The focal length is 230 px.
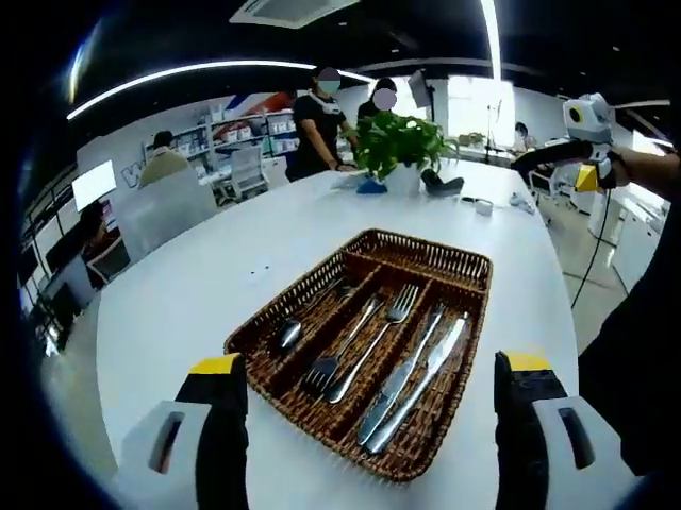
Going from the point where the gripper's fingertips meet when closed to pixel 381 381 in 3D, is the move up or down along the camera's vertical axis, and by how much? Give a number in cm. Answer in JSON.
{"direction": "down", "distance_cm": 8.5}

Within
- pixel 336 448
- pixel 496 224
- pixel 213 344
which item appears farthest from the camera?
pixel 496 224

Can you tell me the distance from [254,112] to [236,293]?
545.6cm

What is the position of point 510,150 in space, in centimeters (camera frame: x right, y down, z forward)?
(194.8, -146.9, 221.3)

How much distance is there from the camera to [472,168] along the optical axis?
1.36 meters

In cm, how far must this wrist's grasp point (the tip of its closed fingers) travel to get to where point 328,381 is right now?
13.8

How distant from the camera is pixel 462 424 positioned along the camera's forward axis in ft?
0.58

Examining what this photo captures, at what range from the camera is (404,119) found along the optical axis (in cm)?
64.1

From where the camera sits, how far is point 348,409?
170 mm

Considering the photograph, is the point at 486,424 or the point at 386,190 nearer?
the point at 486,424

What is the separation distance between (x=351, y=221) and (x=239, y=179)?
2268mm

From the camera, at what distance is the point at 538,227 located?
0.55 metres

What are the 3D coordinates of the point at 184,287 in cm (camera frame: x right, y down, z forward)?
(-41.5, 6.0, 40.2)

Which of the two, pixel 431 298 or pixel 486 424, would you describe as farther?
pixel 431 298

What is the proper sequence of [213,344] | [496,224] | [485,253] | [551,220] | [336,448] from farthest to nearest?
[551,220] → [496,224] → [485,253] → [213,344] → [336,448]

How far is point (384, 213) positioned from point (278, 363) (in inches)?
20.68

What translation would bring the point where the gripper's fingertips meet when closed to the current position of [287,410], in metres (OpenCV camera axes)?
(-0.065, 0.085, 0.039)

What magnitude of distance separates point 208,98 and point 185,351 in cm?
539.0

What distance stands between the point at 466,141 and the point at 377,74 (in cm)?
308.1

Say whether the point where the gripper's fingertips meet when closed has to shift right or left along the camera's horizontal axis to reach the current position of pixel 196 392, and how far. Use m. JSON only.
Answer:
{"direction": "left", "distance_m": 0.065}

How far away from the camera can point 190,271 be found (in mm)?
457

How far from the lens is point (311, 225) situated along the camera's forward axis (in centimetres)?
61.4

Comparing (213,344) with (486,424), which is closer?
(486,424)

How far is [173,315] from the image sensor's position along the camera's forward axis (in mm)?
325

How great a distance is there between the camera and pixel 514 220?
0.60m

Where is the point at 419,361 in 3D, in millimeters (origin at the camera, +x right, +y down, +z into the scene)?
(71, 123, 251)

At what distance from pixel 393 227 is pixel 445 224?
0.15 meters
